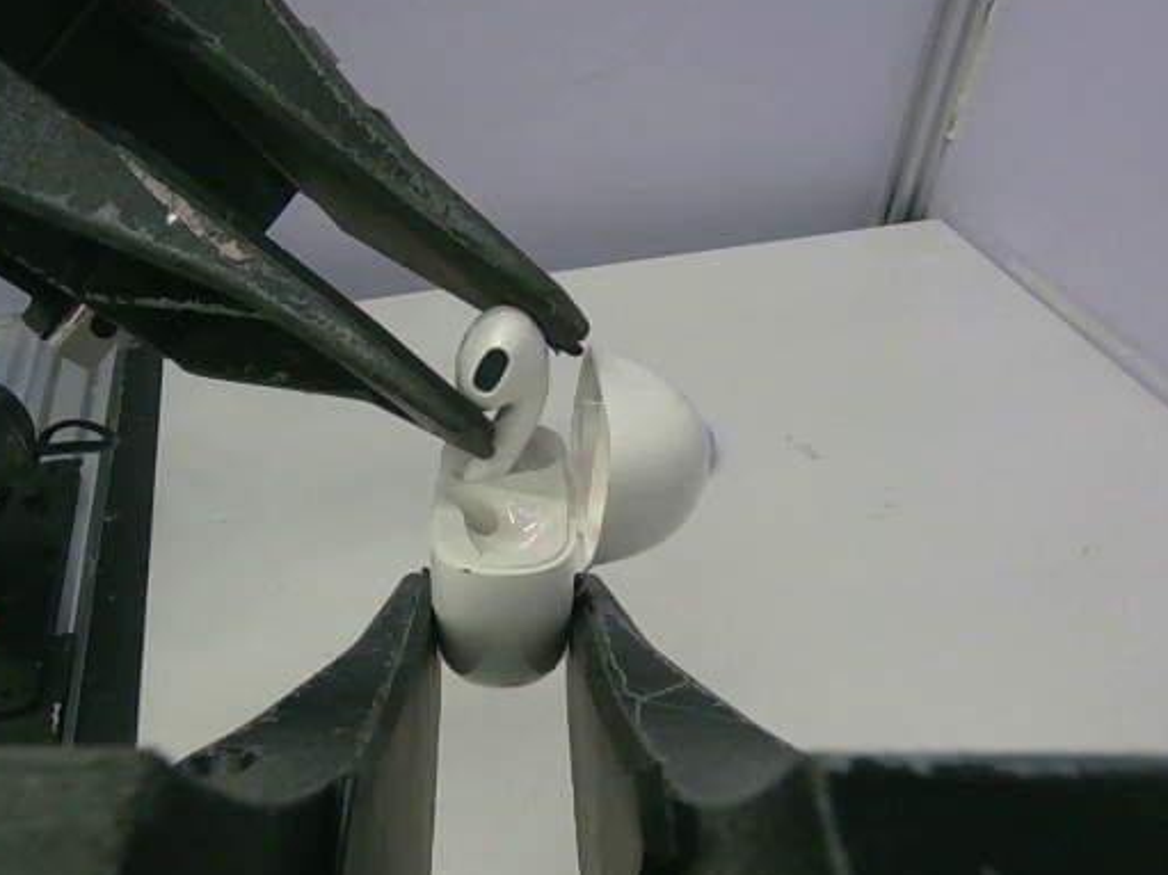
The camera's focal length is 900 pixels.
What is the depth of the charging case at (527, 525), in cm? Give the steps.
True size ≈ 4.7 cm
Edge pixels: (439, 623), (661, 377)
Apparent size = √((661 - 439)² + (623 - 377)²) = 331 px
Depth = focal length · true size / apparent size = 900 · 4.7 / 331 = 12.8 cm
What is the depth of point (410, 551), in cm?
54.1
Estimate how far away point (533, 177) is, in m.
0.764
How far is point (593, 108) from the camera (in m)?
0.733
